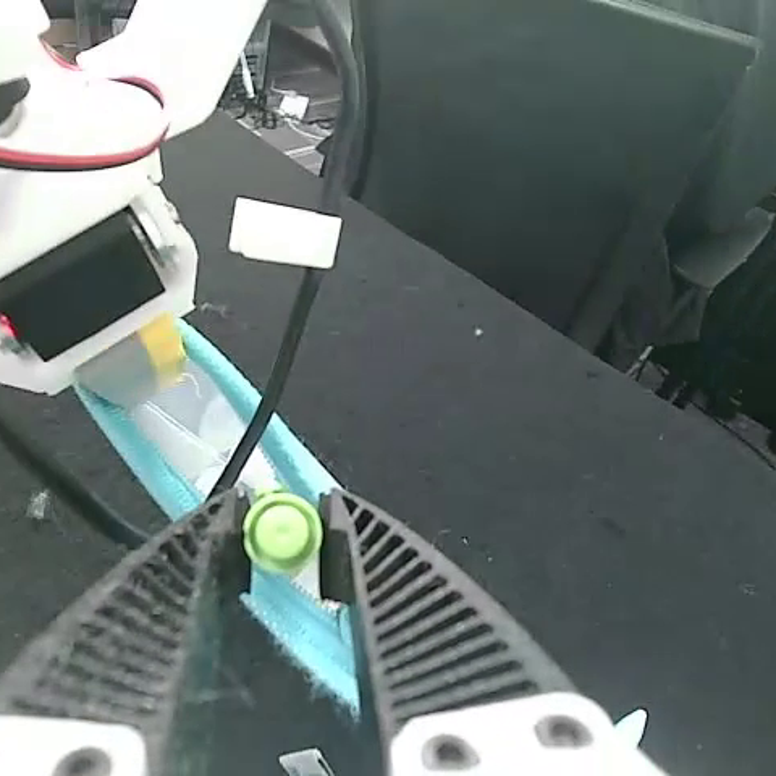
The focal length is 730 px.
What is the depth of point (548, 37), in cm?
68.9
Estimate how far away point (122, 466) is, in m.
0.367
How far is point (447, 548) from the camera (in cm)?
36.4
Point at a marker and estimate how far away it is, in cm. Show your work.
Pixel: (280, 527)
Edges: (274, 571), (289, 493)
Apparent size = √((289 - 274)² + (571 - 493)²) = 79 px
True size ≈ 1.3 cm
Distance = focal length × true size / apparent size = 730 × 1.3 / 79 = 12.0 cm
